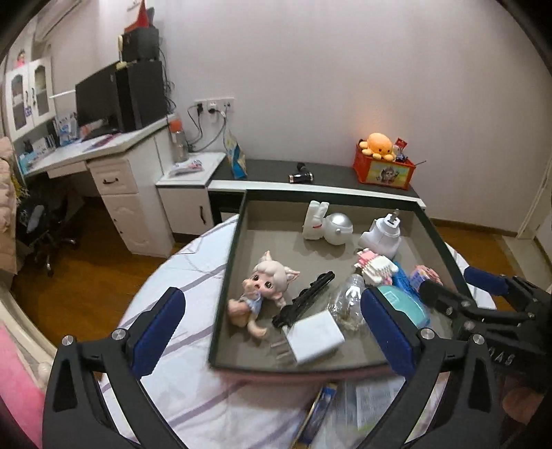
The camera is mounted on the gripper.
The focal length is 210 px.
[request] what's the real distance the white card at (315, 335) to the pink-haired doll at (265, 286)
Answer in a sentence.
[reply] A string stretched from the white card at (315, 335) to the pink-haired doll at (265, 286) would measure 6.7 cm.
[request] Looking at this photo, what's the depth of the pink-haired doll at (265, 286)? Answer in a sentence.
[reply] In camera coordinates, the pink-haired doll at (265, 286) has a depth of 19.9 cm.
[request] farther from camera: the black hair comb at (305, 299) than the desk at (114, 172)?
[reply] no
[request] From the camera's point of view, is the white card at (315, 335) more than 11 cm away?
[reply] yes
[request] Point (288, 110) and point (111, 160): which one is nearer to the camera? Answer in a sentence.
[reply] Depth-wise, of point (288, 110) and point (111, 160), the nearer is point (111, 160).
